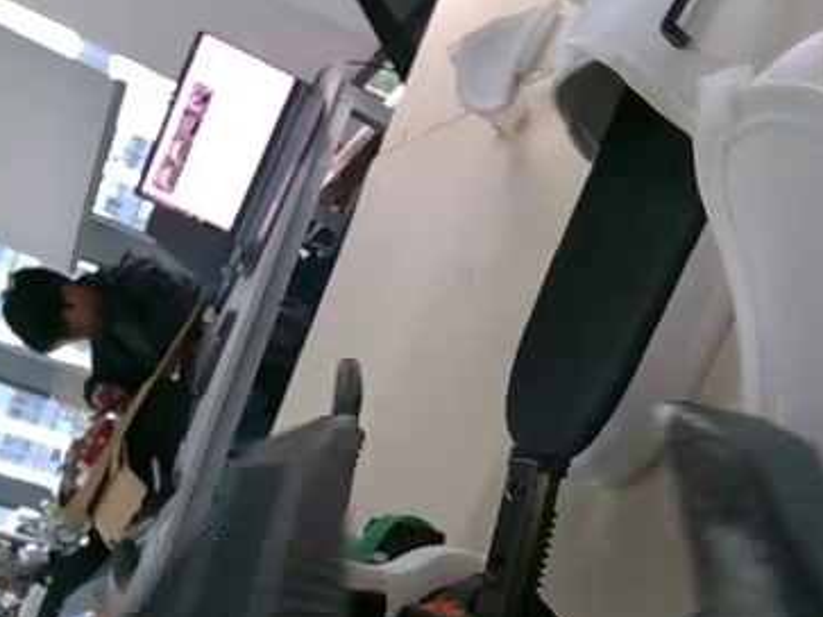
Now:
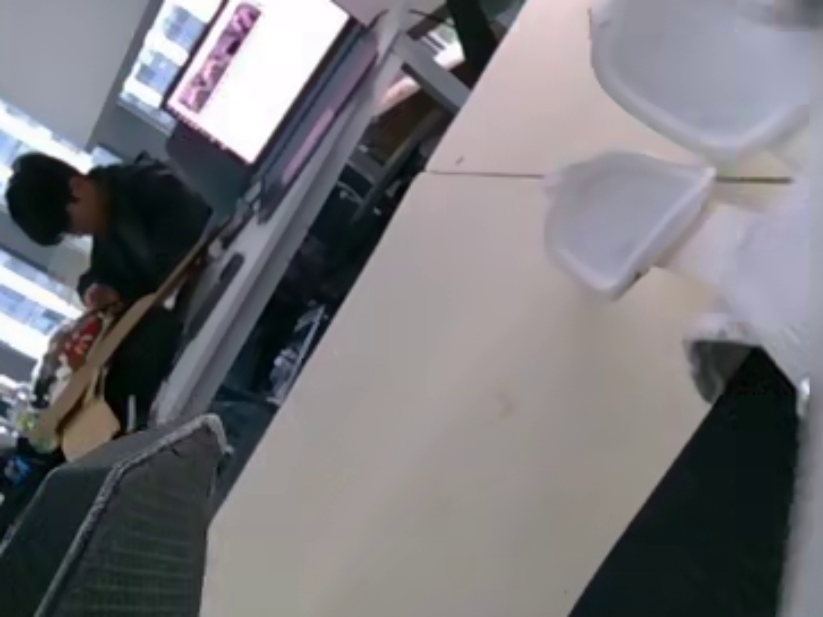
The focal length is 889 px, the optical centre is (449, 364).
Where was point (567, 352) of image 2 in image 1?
[510, 212]
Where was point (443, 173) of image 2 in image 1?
[394, 149]
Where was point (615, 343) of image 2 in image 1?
[542, 186]
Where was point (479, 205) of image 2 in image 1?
[427, 157]
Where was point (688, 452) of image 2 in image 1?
[587, 189]
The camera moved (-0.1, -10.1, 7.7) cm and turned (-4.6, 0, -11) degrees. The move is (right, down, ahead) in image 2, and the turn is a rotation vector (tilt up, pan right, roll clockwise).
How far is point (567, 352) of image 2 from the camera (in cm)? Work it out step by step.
Match in image 1: (510, 212)
Lens distortion: small
With the camera's turn undone = (510, 212) rotated by (4.6, 0, 11) degrees = (546, 153)
Parallax in y = 153 − 352 = -199 px
Pixels from centre = 153 − 364 = -211 px
Depth = (focal length × move down − pixels from centre × move ahead) / parallax = (889 × (-10.1) − (-211) × 7.7) / (-199) = (-8978.9 − (-1624.7)) / (-199) = -7354.2 / (-199) = 37.0 cm
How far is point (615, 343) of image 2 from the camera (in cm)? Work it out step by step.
Match in image 1: (542, 186)
Lens distortion: small
With the camera's turn undone = (542, 186) rotated by (4.6, 0, 11) degrees = (584, 132)
Parallax in y = 132 − 343 = -211 px
Pixels from centre = 132 − 364 = -232 px
Depth = (focal length × move down − pixels from centre × move ahead) / parallax = (889 × (-10.1) − (-232) × 7.7) / (-211) = (-8978.9 − (-1786.4)) / (-211) = -7192.5 / (-211) = 34.1 cm
